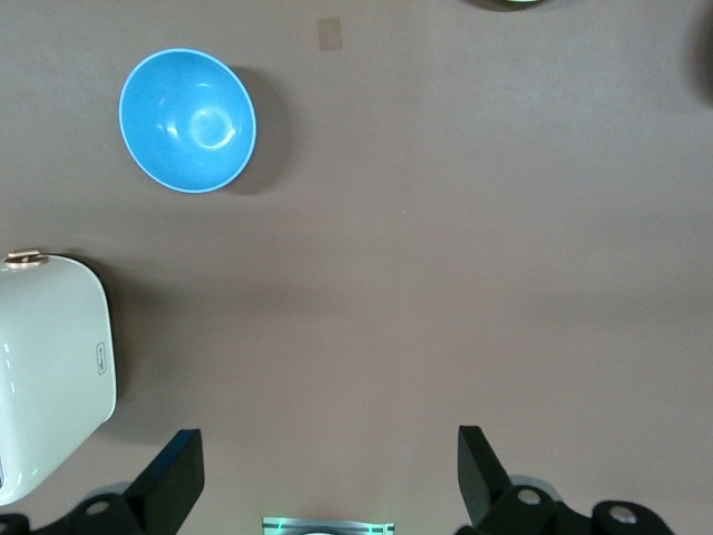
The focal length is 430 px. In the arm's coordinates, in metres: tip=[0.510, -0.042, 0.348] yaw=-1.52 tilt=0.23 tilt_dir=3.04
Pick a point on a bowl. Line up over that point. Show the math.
Bowl: pixel (186, 112)
Where the gripper would land: (360, 232)
Gap right in the picture ≈ -0.182 m
Gap up in the picture ≈ 0.136 m
Picture right, in the arm's axes = (cos(yaw), sin(yaw)) = (cos(-1.52), sin(-1.52)) = (0.051, -0.999)
Picture up, in the arm's axes = (-sin(yaw), cos(yaw)) = (0.999, 0.051)
Move = gap right * picture right + gap up * picture up = -0.182 * (0.051, -0.999) + 0.136 * (0.999, 0.051) = (0.127, 0.189) m
New position = tip + move = (0.510, -0.042) + (0.127, 0.189) = (0.637, 0.147) m
Length of the move = sqrt(0.127^2 + 0.189^2) = 0.228 m
Lined up to begin with (within 0.02 m)? 0.228 >= 0.02, so no
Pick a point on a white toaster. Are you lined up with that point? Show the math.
White toaster: pixel (58, 378)
Where the gripper would land: (360, 232)
Gap right in the picture ≈ -0.308 m
Gap up in the picture ≈ -0.122 m
Picture right, in the arm's axes = (cos(yaw), sin(yaw)) = (cos(-1.52), sin(-1.52)) = (0.051, -0.999)
Picture up, in the arm's axes = (-sin(yaw), cos(yaw)) = (0.999, 0.051)
Move = gap right * picture right + gap up * picture up = -0.308 * (0.051, -0.999) + (-0.122) * (0.999, 0.051) = (-0.138, 0.301) m
New position = tip + move = (0.510, -0.042) + (-0.138, 0.301) = (0.372, 0.259) m
Length of the move = sqrt((-0.138)^2 + 0.301^2) = 0.331 m
Lined up (within 0.02 m)? 0.331 >= 0.02, so no
